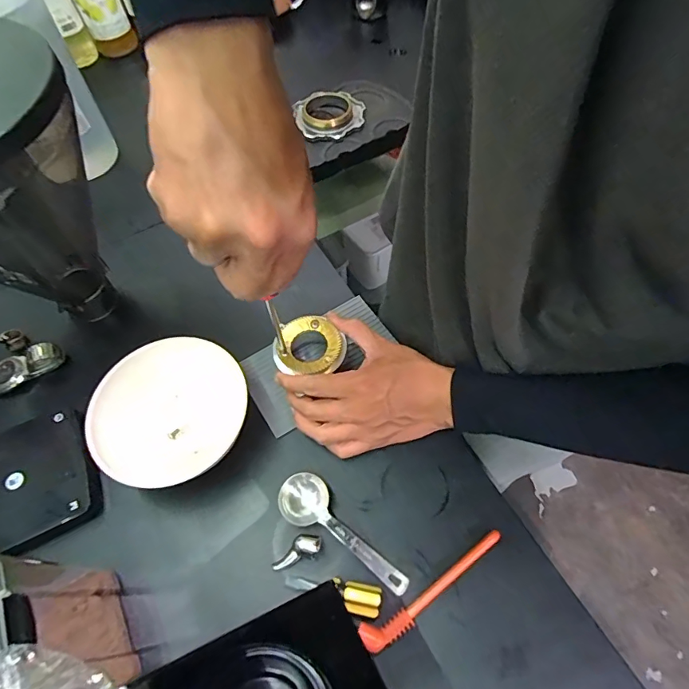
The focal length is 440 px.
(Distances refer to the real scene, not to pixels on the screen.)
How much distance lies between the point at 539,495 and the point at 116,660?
121.1cm

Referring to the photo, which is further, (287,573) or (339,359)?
(339,359)

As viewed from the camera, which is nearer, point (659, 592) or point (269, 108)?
point (269, 108)

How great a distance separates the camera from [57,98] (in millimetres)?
320

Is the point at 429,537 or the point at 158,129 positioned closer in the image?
the point at 158,129

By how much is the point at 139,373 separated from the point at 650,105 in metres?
0.438

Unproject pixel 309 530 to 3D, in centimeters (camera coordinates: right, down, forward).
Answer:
(-3.1, 16.5, 39.3)

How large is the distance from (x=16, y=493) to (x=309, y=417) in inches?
10.83

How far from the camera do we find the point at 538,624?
360 millimetres

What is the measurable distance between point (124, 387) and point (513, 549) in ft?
1.285

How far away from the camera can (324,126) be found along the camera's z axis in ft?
2.176

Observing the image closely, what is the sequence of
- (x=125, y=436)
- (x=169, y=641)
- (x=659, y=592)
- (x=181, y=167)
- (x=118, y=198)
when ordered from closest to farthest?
(x=181, y=167), (x=169, y=641), (x=125, y=436), (x=118, y=198), (x=659, y=592)

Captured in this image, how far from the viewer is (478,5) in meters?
0.197

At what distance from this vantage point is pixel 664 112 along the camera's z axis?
0.160 meters

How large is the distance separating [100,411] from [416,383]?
290mm

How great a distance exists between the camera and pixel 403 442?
43.1 cm

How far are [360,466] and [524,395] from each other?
0.543 ft

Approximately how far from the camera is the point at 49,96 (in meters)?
0.316

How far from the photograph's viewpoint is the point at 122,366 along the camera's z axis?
0.429 metres

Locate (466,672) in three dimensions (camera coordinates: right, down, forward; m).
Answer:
(0.095, 0.255, 0.344)

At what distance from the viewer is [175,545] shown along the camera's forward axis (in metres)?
0.399

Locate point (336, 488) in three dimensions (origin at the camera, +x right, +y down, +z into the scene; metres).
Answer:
(-0.007, 0.137, 0.422)

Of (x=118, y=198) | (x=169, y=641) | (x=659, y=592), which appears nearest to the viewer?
(x=169, y=641)
